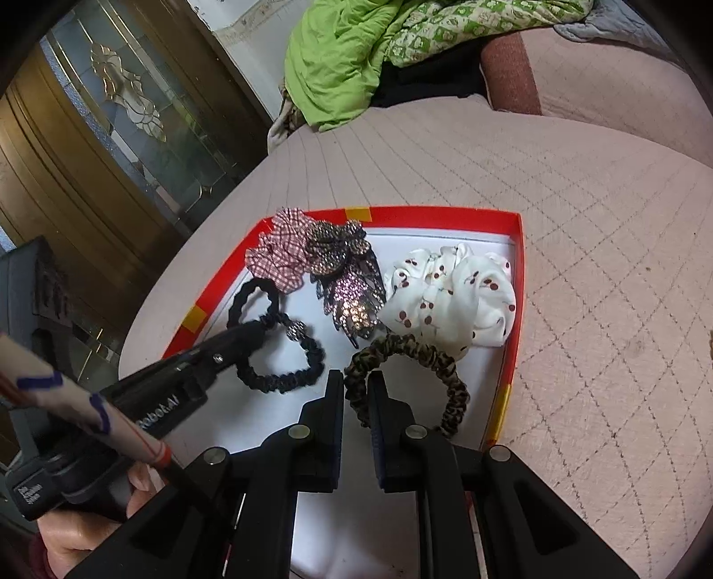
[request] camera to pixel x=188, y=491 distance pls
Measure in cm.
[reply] Approximately 4.6 cm
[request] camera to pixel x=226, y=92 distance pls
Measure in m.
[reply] Approximately 0.714 m
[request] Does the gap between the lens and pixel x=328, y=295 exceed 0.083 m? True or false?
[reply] True
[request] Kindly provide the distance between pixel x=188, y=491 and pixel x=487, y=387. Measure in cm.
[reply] Approximately 13.7 cm
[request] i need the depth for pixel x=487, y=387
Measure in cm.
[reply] Approximately 12.6 cm
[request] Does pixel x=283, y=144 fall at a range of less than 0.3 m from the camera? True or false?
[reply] False
